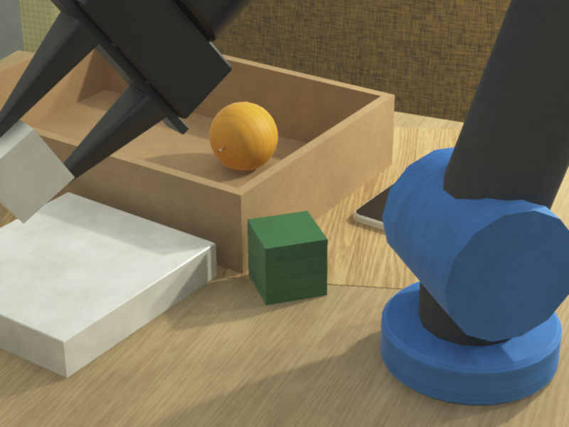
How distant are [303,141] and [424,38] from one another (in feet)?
1.224

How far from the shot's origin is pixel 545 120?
0.841 meters

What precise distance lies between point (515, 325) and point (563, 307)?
14.9 centimetres

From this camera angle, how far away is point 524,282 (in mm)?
874

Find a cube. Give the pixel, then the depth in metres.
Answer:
(28, 171), 0.756 metres

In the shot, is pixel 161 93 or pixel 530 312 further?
pixel 530 312

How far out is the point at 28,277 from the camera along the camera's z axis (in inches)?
39.53

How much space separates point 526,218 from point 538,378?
131 mm

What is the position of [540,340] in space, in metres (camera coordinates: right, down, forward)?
(0.187, 0.093, 0.917)

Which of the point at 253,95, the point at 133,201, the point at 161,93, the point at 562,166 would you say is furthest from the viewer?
the point at 253,95

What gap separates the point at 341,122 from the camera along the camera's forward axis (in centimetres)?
117.0

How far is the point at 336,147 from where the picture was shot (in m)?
1.156

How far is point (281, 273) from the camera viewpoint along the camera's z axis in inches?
40.07

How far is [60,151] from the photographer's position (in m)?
1.142

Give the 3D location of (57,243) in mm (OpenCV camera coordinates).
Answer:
(-191, 25, 1054)

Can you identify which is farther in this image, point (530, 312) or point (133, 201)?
point (133, 201)

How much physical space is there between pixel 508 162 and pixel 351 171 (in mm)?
352

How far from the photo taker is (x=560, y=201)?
1.191 m
